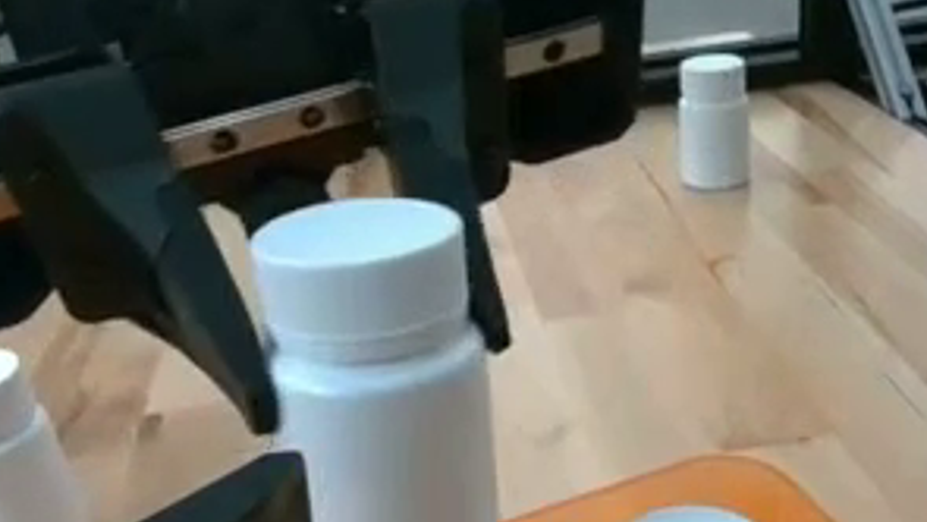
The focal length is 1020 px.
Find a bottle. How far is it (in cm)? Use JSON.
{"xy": [378, 426], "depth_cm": 16.1}
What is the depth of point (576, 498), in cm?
35.9
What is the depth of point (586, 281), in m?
0.51
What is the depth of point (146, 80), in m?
0.21
